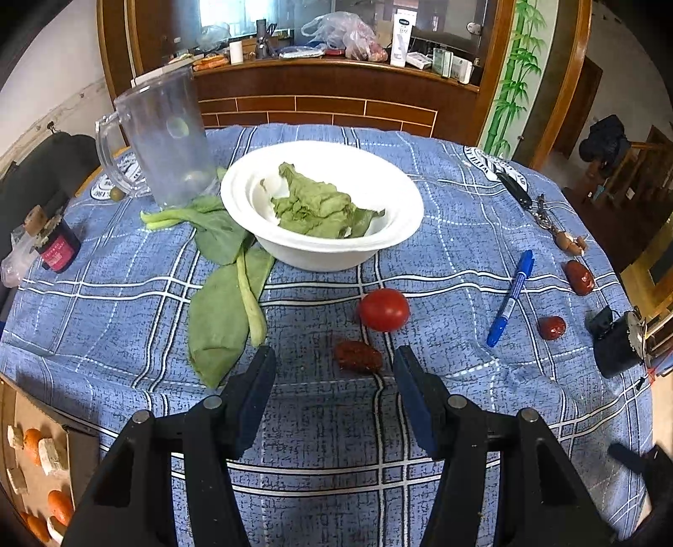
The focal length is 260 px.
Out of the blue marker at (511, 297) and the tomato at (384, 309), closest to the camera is the tomato.
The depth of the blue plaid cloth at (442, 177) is 28.8 cm.
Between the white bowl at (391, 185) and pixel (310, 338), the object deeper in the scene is the white bowl at (391, 185).
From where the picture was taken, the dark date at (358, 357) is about 15.3 cm away.
